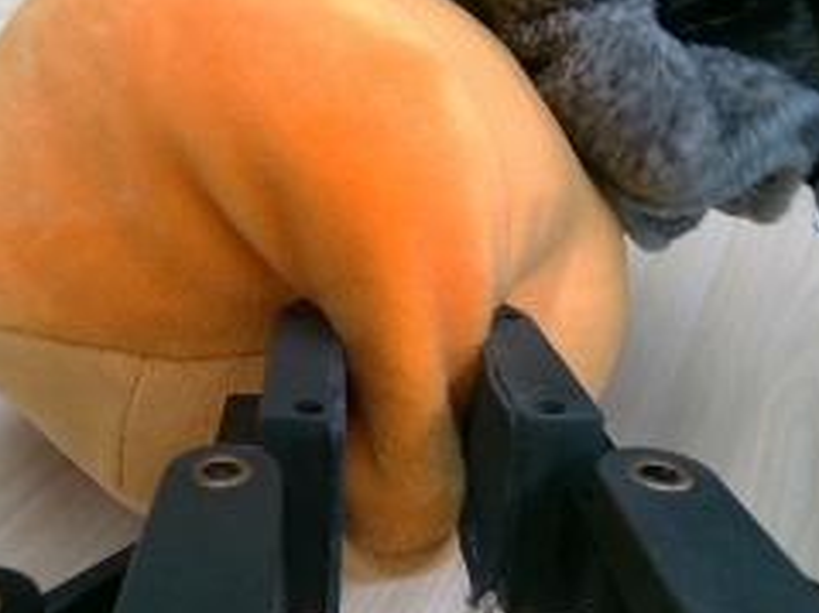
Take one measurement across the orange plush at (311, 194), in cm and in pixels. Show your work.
Physical span ≈ 8.7 cm
Opposite edges: (102, 480), (450, 5)
Span in pixels = √((450 − 102)² + (480 − 5)²) = 589 px
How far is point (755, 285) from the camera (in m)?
0.309
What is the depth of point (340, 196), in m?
0.082
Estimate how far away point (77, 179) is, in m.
0.094
